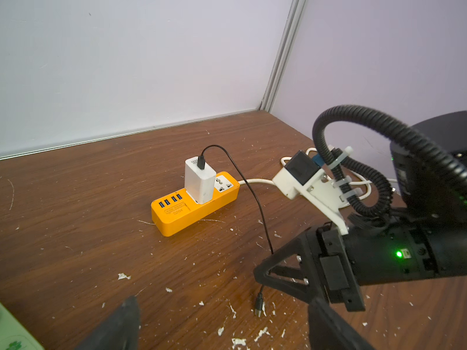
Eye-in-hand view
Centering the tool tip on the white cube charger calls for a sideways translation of 34 mm to the left.
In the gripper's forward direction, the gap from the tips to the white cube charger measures 205 mm.
